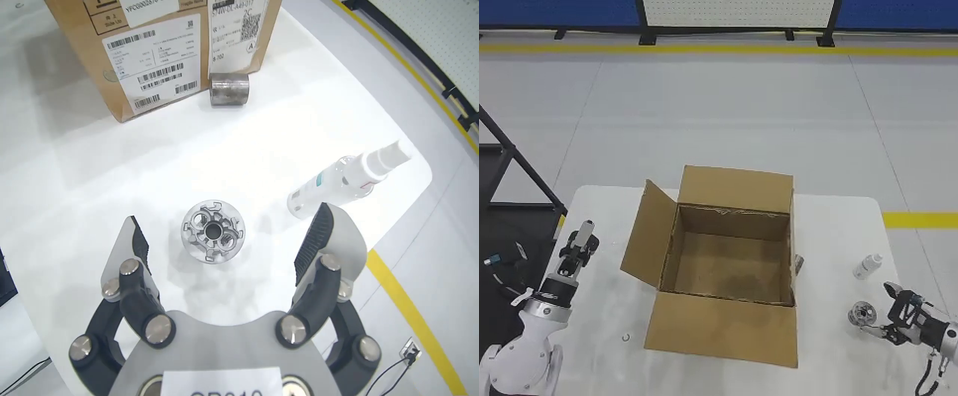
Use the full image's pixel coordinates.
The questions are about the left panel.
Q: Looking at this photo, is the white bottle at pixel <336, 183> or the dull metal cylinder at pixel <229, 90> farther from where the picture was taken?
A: dull metal cylinder
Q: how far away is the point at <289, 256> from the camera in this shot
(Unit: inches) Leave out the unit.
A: 8.8
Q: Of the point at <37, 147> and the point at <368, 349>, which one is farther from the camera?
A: point at <37, 147>
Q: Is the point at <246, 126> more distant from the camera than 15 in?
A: No
